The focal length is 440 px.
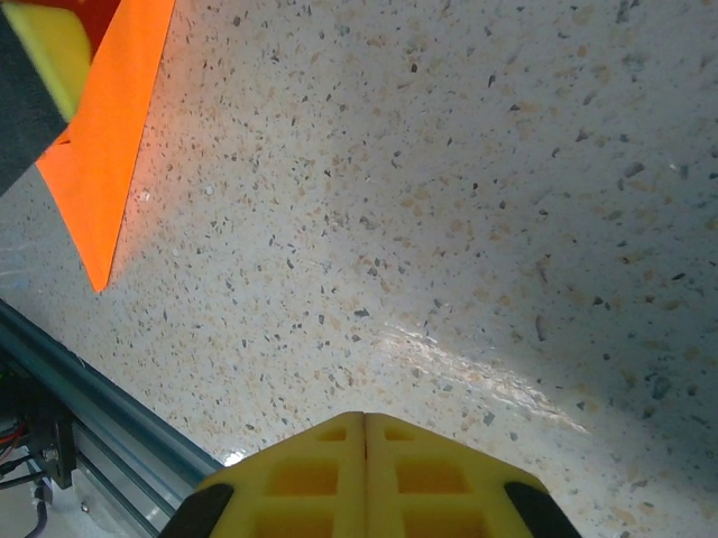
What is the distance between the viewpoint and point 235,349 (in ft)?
0.61

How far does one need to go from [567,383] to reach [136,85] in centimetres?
20.6

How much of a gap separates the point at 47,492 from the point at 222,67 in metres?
0.45

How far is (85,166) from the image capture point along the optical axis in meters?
0.23

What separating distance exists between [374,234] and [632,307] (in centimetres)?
6.9

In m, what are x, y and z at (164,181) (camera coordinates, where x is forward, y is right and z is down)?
(0.198, -0.089, -0.042)

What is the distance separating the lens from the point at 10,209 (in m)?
0.34

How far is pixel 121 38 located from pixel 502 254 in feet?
0.60

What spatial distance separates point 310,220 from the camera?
0.481ft

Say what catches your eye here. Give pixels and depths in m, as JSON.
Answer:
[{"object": "paper", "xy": [107, 146], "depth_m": 0.217}]

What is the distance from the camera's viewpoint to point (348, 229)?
0.451 feet

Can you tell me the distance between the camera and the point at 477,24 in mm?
103

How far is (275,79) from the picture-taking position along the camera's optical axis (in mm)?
146

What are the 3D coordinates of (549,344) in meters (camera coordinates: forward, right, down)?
(0.105, 0.045, 0.017)

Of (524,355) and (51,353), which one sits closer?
(524,355)

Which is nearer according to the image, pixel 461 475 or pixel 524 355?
pixel 461 475

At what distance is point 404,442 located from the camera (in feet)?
0.25

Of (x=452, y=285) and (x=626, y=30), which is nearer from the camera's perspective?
(x=626, y=30)
